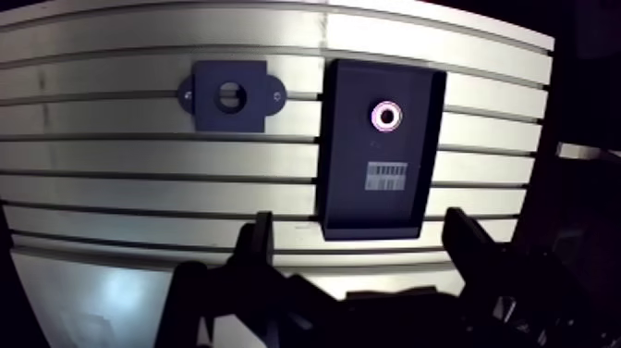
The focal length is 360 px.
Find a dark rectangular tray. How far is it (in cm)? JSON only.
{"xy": [347, 199], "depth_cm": 42.8}
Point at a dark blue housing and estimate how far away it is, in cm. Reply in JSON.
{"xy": [231, 95], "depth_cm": 37.3}
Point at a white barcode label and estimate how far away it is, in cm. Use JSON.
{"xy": [387, 176], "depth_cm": 42.1}
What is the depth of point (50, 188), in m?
0.40
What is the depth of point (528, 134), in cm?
42.1
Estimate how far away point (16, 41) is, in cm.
32.3
